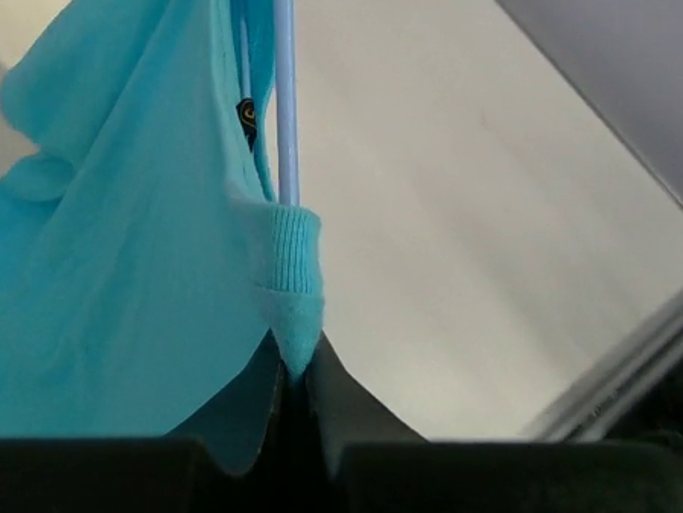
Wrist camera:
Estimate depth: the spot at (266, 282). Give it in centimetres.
About 11.8cm

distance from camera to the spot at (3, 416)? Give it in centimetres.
About 41.7cm

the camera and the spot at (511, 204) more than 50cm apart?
Yes

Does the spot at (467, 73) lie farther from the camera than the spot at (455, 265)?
Yes

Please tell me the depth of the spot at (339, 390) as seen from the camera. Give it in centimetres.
About 9.8cm

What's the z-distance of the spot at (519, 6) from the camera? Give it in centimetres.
About 89.1cm

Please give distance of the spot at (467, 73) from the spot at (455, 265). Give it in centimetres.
About 28.4cm

